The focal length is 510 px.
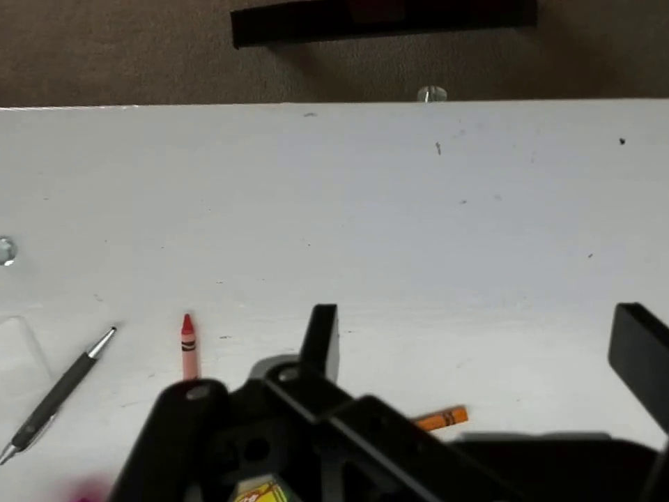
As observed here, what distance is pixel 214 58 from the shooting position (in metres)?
1.219

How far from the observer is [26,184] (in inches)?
14.33

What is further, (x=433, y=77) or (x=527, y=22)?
(x=433, y=77)

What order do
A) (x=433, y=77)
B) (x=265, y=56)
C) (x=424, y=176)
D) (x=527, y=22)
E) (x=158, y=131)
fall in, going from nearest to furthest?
(x=424, y=176) → (x=158, y=131) → (x=527, y=22) → (x=433, y=77) → (x=265, y=56)

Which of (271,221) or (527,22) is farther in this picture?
(527,22)

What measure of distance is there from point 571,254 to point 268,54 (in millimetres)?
1027

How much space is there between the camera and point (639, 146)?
0.988 ft

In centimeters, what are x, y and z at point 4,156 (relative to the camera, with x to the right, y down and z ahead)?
(-21.8, -6.3, 36.4)

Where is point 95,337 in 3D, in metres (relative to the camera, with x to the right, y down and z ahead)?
(-0.164, 0.060, 0.372)

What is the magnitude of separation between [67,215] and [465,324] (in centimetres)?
27.6

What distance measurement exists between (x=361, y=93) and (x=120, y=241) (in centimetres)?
89.5

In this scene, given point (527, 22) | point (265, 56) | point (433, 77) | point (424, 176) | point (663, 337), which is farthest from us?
point (265, 56)

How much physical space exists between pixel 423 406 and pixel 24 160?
1.030ft

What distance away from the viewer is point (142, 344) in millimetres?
367

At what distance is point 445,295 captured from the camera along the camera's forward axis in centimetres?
33.1

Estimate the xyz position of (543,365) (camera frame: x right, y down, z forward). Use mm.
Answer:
(139, 76, 328)

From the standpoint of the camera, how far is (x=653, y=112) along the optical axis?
0.978 feet

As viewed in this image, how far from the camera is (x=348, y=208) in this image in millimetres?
333

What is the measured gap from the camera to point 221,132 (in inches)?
13.33

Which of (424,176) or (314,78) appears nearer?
(424,176)

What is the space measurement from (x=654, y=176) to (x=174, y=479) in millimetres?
323

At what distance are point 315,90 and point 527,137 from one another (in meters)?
0.932

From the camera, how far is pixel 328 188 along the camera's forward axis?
0.333m
